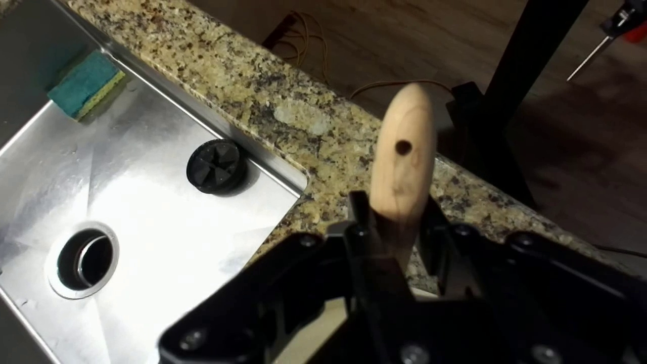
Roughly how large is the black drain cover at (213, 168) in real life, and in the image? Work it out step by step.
Real size ≈ 8.2 cm
Endpoints: (192, 184), (240, 150)
Size in pixels = √((240 − 192)² + (184 − 150)²) = 59 px
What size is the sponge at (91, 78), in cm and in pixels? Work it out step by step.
Real size ≈ 10.9 cm
Endpoints: (62, 109), (109, 61)
Size in pixels = √((109 − 62)² + (109 − 61)²) = 67 px
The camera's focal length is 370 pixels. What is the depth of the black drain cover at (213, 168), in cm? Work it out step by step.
Distance = focal length × real size ÷ size in pixels = 370 × 8.2 ÷ 59 = 51.4 cm
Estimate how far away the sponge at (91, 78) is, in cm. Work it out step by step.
Distance = focal length × real size ÷ size in pixels = 370 × 10.9 ÷ 67 = 60.2 cm
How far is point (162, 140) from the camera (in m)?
0.59
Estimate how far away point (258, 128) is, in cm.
38.7
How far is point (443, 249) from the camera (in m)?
0.14
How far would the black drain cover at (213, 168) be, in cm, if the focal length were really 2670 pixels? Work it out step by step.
Distance = focal length × real size ÷ size in pixels = 2670 × 8.2 ÷ 59 = 371.1 cm
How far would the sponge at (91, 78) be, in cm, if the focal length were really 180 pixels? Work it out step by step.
Distance = focal length × real size ÷ size in pixels = 180 × 10.9 ÷ 67 = 29.3 cm
